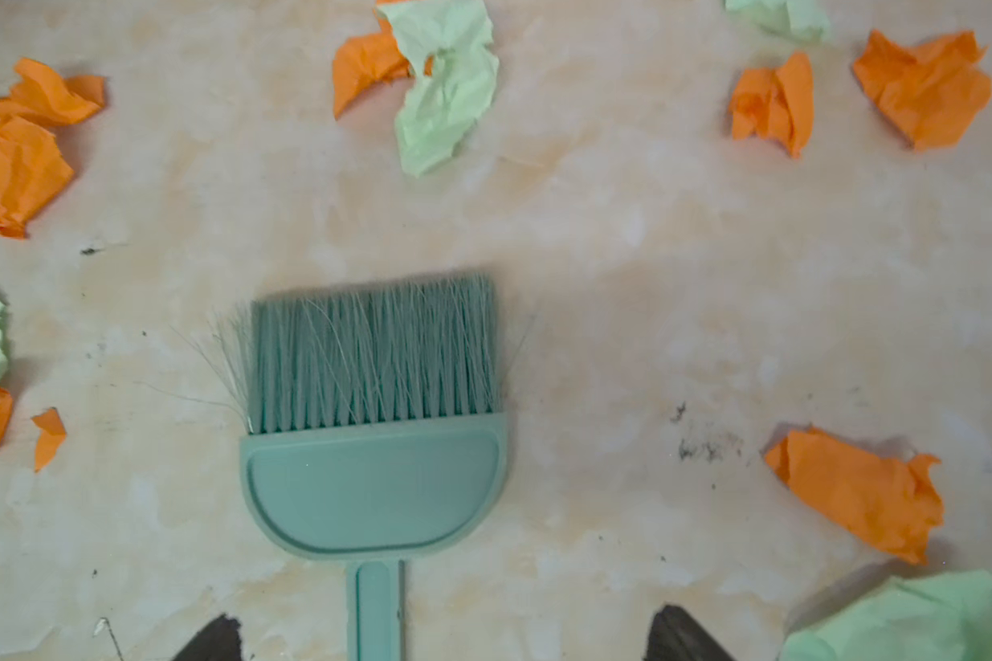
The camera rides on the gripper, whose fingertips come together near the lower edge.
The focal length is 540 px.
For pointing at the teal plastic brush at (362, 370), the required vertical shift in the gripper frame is down.
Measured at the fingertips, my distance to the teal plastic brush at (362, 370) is 16.8cm.
